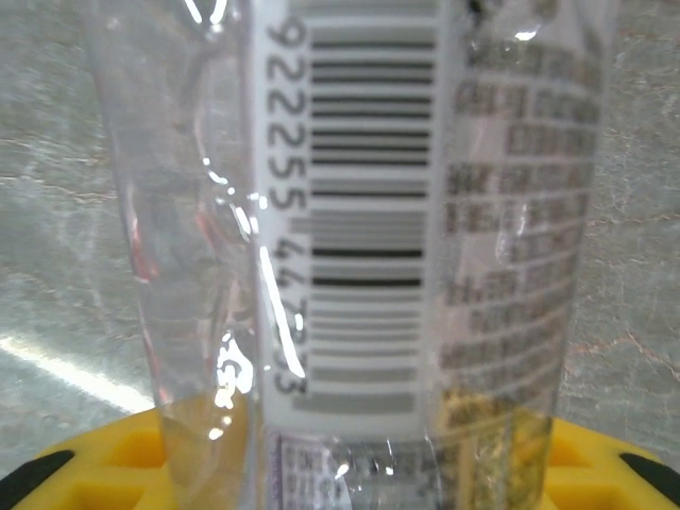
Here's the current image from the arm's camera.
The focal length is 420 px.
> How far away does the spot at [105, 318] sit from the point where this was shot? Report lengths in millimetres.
215 mm
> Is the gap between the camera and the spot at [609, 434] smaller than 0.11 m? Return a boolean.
false
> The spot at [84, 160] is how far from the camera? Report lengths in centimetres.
20.8 cm
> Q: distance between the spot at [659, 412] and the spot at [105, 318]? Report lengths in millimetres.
292 mm
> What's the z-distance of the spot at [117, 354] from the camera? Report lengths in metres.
0.217 m
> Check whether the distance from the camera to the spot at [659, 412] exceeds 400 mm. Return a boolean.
false
